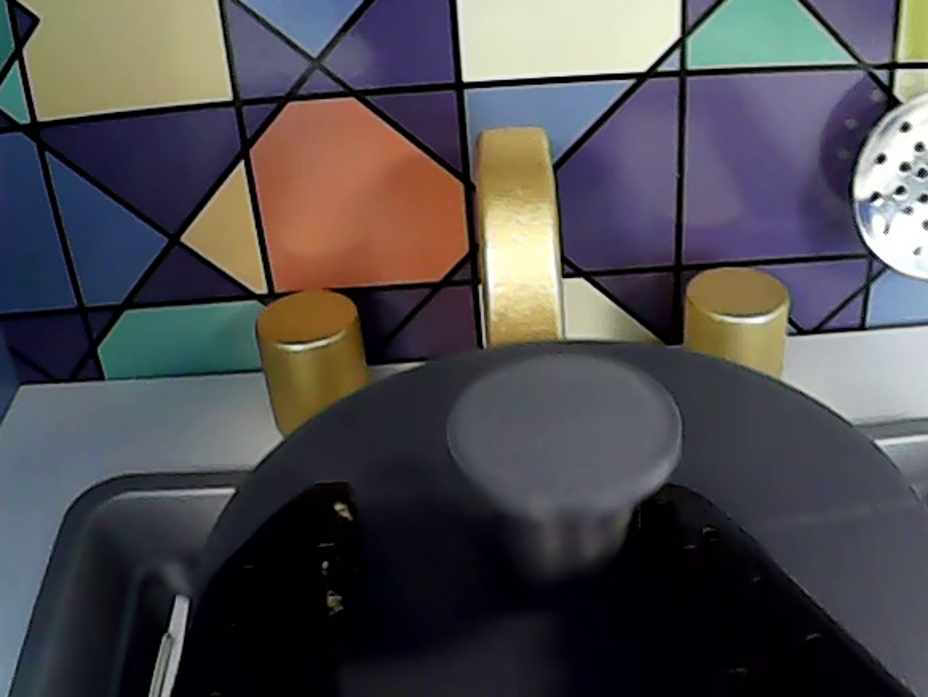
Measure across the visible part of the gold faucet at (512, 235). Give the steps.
True size ≈ 1.6 cm
Opposite edges: (478, 238), (558, 233)
Size in the image = √((558 - 478)² + (238 - 233)²) = 80 px
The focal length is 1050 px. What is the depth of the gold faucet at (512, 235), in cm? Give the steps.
Depth = focal length × true size / size in the image = 1050 × 1.6 / 80 = 21.0 cm
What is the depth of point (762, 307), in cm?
26.2
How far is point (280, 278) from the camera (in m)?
0.29
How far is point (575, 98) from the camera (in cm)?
27.0
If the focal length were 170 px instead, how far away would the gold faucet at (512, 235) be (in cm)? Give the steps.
Depth = focal length × true size / size in the image = 170 × 1.6 / 80 = 3.4 cm
